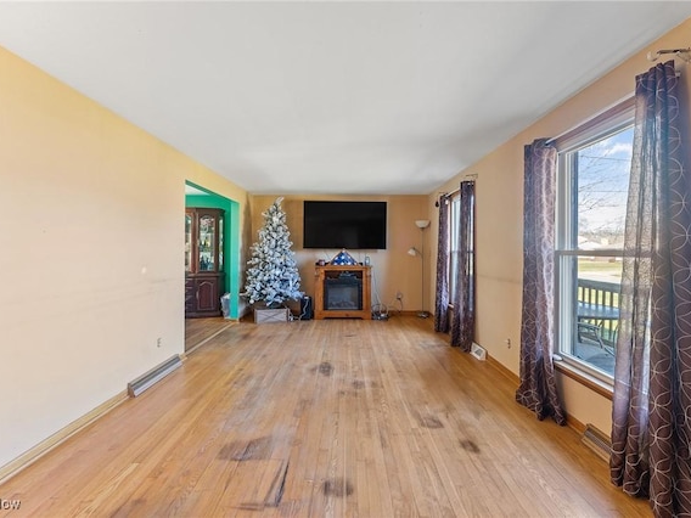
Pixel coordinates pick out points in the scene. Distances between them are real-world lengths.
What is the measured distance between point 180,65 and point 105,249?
1.61 m

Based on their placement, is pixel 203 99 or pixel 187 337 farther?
pixel 187 337

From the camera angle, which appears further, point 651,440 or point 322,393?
point 322,393

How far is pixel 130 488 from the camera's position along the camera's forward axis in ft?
5.79

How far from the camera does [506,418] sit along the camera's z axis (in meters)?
2.53

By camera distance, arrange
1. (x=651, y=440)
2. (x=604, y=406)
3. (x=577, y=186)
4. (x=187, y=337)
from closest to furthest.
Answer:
(x=651, y=440) < (x=604, y=406) < (x=577, y=186) < (x=187, y=337)

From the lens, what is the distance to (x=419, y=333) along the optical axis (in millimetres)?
5248

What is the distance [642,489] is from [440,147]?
311 centimetres

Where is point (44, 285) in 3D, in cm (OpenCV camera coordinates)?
(-197, 17, 208)

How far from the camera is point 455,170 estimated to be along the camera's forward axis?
184 inches

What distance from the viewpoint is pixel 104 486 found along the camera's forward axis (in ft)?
5.82

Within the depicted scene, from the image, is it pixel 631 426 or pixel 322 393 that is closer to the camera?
pixel 631 426

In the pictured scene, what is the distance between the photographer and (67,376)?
7.43ft

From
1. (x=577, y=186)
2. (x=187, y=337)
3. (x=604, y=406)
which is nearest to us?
(x=604, y=406)

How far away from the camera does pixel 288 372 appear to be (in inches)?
137

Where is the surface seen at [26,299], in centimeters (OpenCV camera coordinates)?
(-197, 25, 196)

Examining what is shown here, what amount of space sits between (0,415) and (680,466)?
11.7 feet

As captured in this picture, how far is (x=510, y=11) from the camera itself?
1.52 meters

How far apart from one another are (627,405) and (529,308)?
102cm

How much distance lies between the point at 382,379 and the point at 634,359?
81.6 inches

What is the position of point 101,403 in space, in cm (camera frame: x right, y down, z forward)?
(-197, 117, 258)

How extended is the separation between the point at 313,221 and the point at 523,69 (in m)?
4.98

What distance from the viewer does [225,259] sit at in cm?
649
